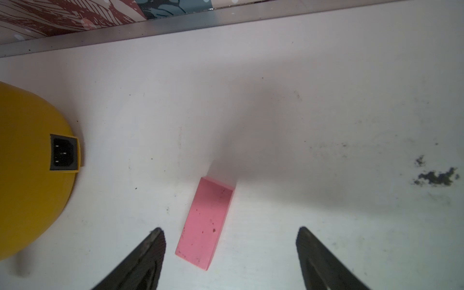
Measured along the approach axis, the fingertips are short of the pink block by 0.03 m.
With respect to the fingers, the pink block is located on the left.
